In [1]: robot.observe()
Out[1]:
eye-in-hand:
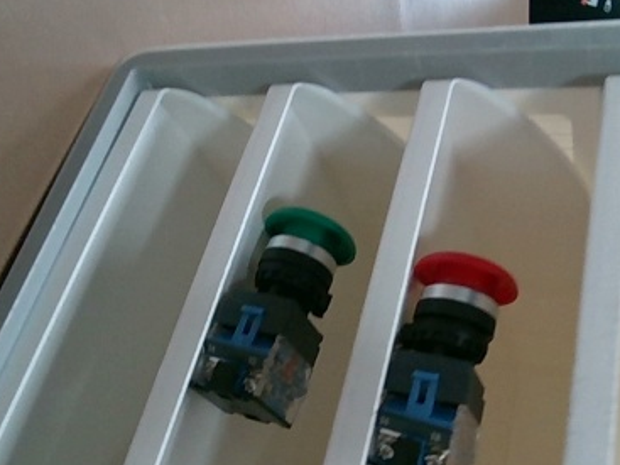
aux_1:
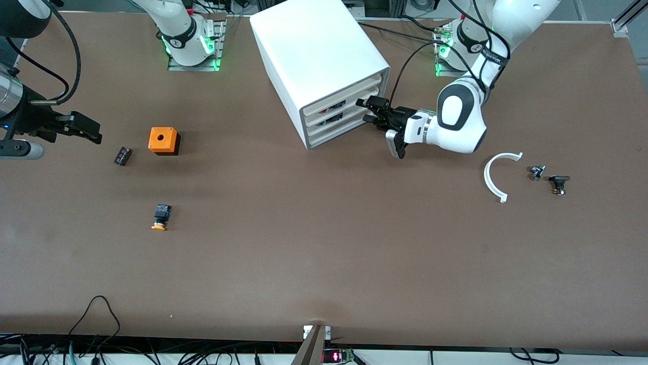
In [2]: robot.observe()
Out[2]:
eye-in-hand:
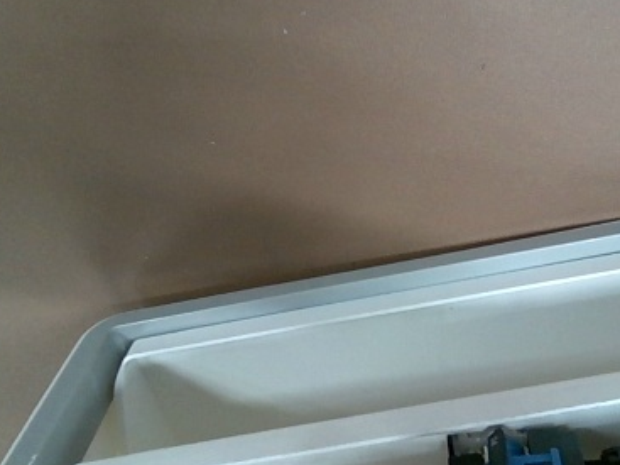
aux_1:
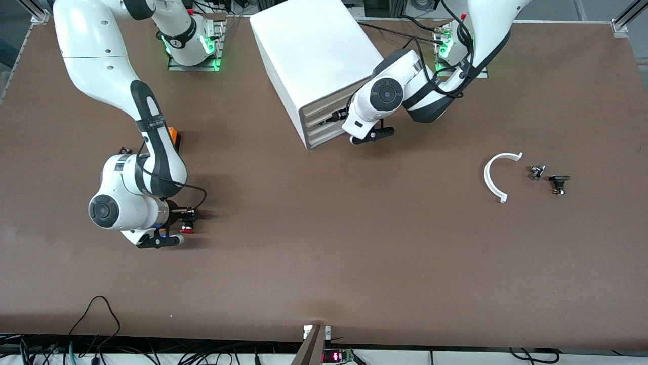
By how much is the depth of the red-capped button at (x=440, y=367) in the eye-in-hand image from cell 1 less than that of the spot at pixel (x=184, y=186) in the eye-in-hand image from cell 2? 5.9 centimeters
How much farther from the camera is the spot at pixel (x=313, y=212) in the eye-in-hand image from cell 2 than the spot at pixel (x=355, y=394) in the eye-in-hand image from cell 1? 6.6 centimeters
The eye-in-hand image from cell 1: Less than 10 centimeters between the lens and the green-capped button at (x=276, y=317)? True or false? False
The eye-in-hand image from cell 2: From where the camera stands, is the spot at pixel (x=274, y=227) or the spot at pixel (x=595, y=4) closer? The spot at pixel (x=595, y=4)
